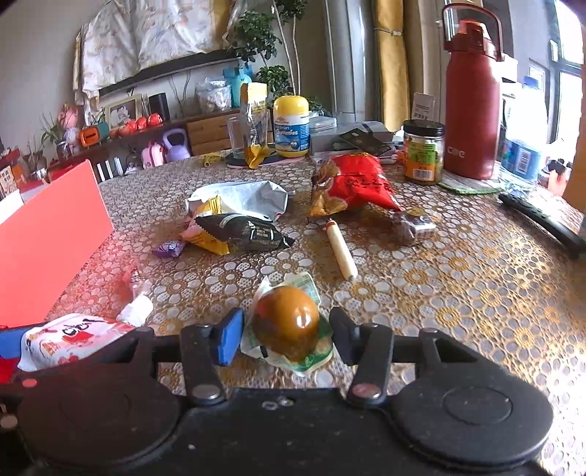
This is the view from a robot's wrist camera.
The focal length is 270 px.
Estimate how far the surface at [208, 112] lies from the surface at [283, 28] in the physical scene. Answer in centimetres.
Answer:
~69.0 cm
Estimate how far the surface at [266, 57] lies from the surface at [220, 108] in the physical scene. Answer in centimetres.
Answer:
~42.7 cm
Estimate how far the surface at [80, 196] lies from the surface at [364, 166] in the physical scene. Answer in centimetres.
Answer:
~31.5 cm
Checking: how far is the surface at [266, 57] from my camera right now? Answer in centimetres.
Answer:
Roughly 133.2 cm from the viewpoint.
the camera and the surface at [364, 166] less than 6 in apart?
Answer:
No
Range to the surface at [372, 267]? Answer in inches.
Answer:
Depth: 8.3 in.
